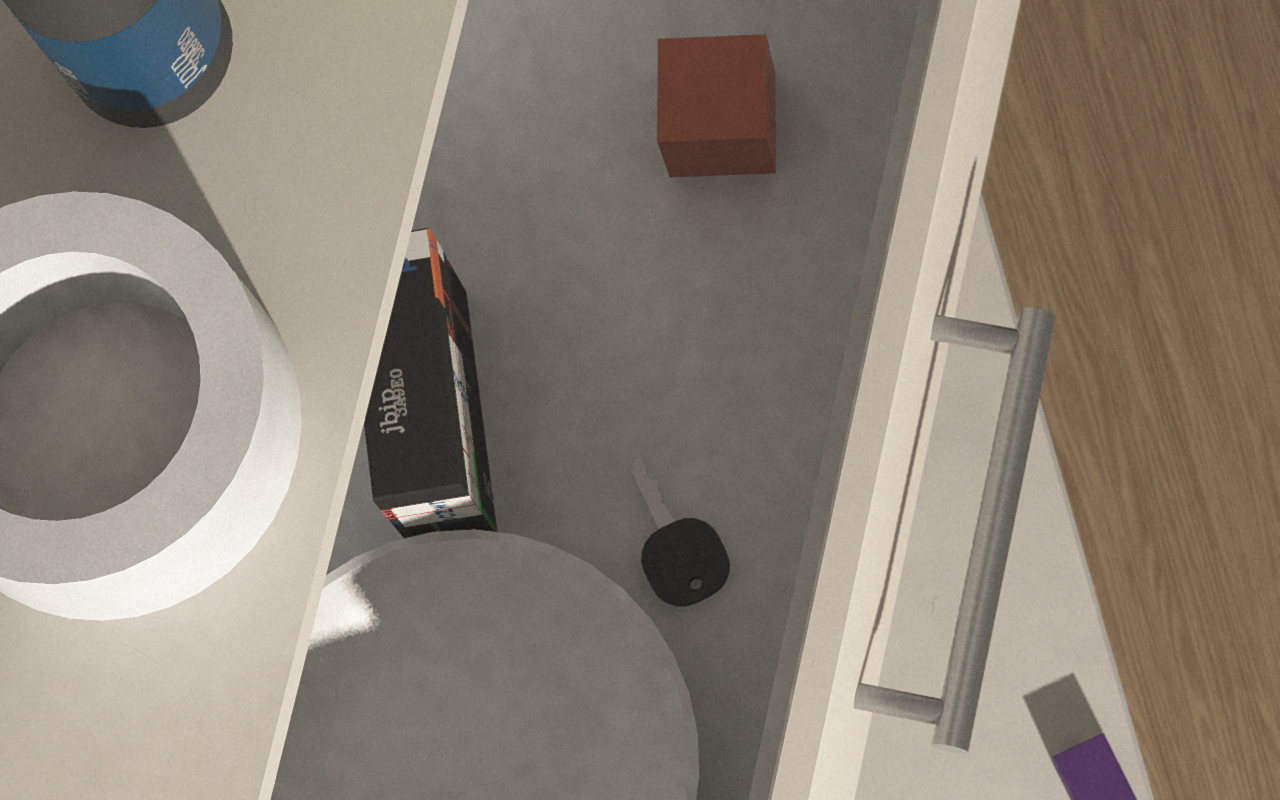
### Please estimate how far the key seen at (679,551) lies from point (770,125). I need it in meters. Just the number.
0.140

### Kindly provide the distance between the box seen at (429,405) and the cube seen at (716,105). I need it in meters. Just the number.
0.139

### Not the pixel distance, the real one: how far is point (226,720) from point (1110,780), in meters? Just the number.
0.484

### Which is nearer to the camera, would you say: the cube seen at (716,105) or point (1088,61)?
cube seen at (716,105)

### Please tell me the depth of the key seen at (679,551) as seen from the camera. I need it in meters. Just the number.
1.106

